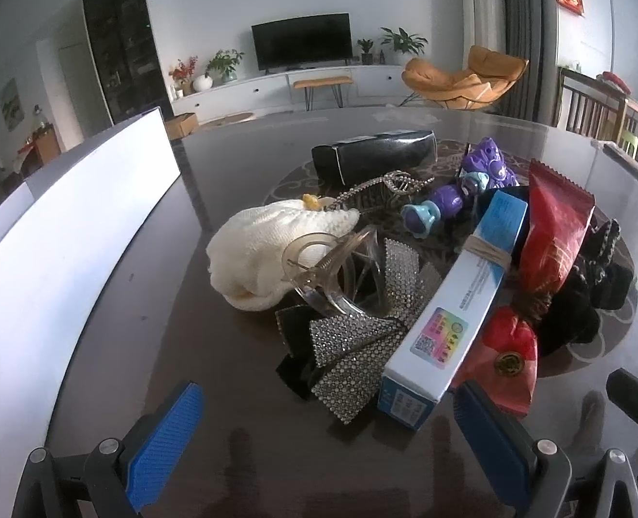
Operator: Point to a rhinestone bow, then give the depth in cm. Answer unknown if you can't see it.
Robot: (358, 344), 12.1 centimetres
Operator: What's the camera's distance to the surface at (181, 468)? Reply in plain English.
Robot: 11.1 centimetres from the camera.
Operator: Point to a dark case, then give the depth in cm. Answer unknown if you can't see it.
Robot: (373, 155), 25.4 centimetres
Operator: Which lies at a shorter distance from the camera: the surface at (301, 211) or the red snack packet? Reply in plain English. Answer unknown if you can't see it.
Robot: The red snack packet, I think.
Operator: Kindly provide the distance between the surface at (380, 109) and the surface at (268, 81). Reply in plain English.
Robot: About 243.0 centimetres apart.
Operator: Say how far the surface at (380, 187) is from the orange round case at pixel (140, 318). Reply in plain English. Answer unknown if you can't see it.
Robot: unknown
